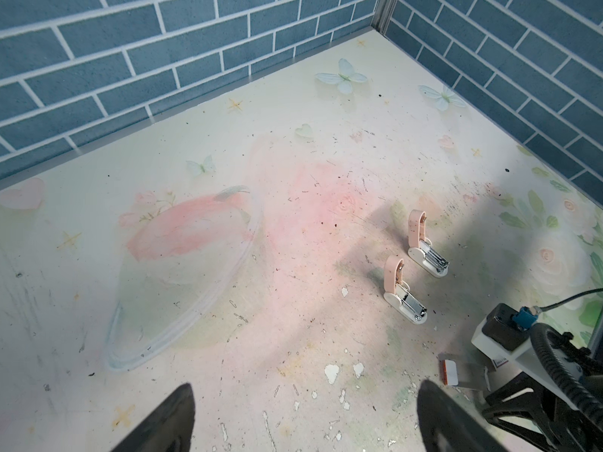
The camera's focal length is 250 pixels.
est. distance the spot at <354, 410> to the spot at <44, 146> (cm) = 55
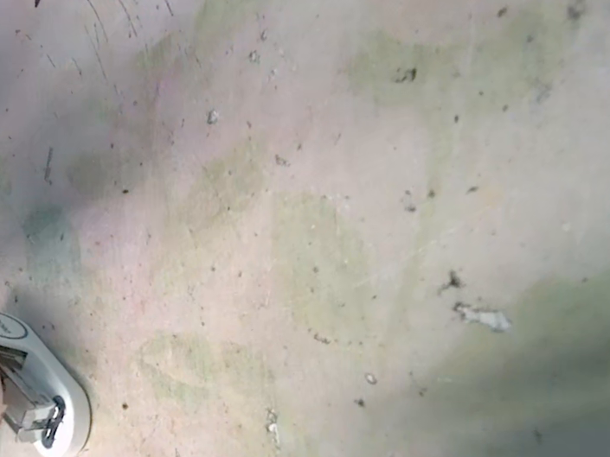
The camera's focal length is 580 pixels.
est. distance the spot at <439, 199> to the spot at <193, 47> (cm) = 10
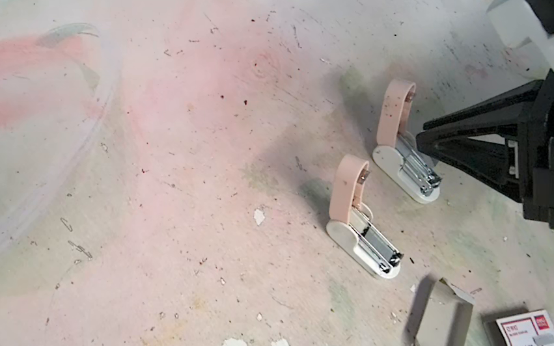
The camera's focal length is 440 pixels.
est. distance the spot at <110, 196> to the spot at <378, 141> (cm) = 23
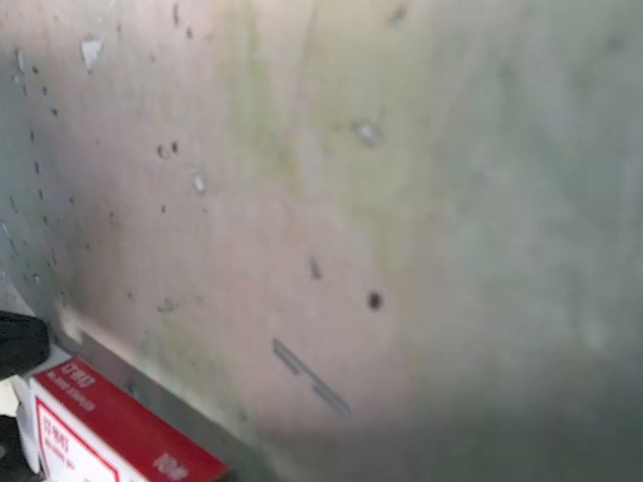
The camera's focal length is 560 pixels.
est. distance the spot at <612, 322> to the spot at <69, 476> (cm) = 10
